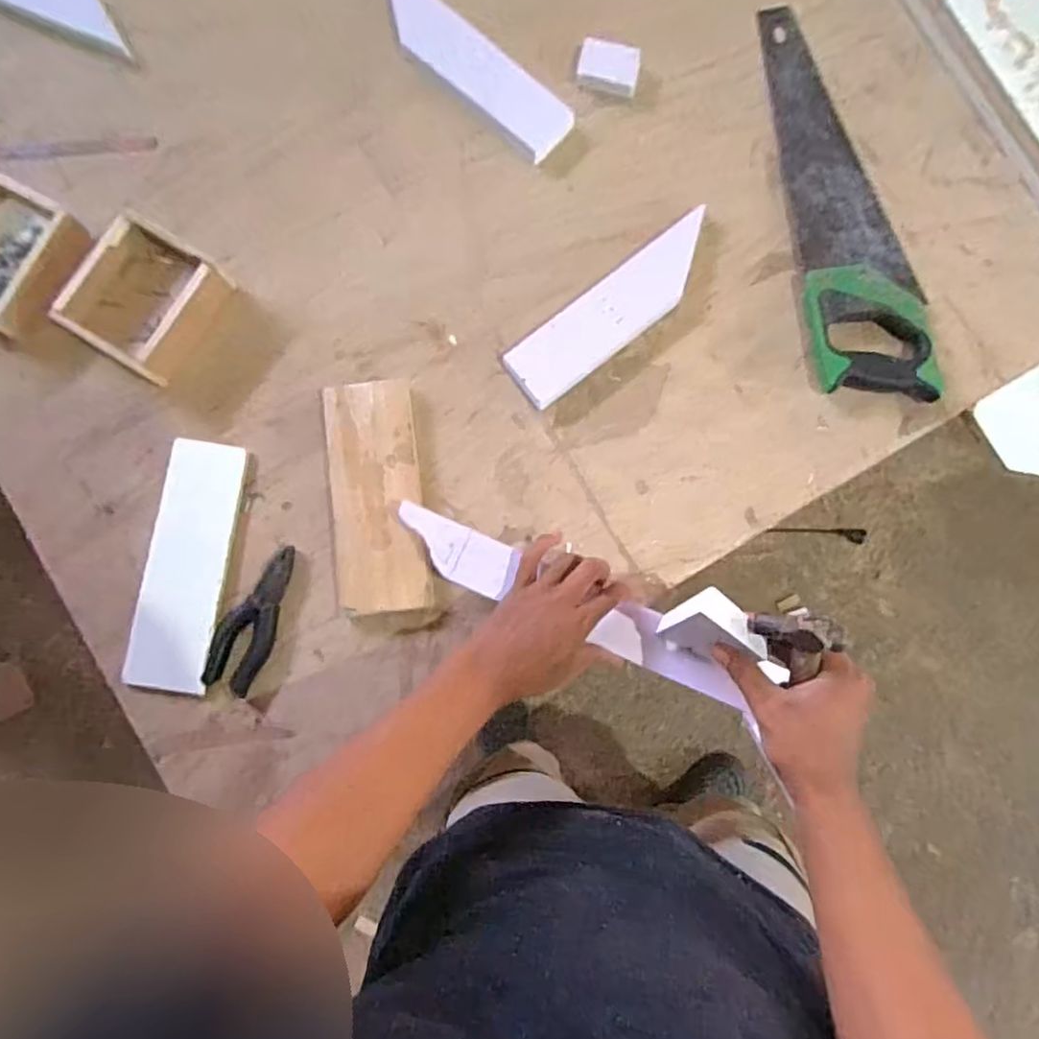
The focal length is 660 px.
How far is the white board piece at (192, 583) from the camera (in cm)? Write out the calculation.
Opposite edges: (211, 442), (161, 691)
Real size ≈ 24.5 cm
Size in the image = √((211 − 161)² + (691 − 442)²) = 254 px
Distance from the camera = focal length × real size ÷ size in the image = 660 × 24.5 ÷ 254 = 63.7 cm
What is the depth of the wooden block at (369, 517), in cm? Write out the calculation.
Opposite edges: (361, 382), (395, 627)
Real size ≈ 23.7 cm
Size in the image = √((395 − 361)² + (627 − 382)²) = 247 px
Distance from the camera = focal length × real size ÷ size in the image = 660 × 23.7 ÷ 247 = 63.3 cm
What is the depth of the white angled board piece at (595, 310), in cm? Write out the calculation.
Opposite edges: (504, 368), (706, 213)
Real size ≈ 25.3 cm
Size in the image = √((706 − 504)² + (368 − 213)²) = 255 px
Distance from the camera = focal length × real size ÷ size in the image = 660 × 25.3 ÷ 255 = 65.5 cm
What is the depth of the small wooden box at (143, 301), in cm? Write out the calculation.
Opposite edges: (84, 259), (205, 339)
Real size ≈ 13.8 cm
Size in the image = √((205 − 84)² + (339 − 259)²) = 145 px
Distance from the camera = focal length × real size ÷ size in the image = 660 × 13.8 ÷ 145 = 62.8 cm
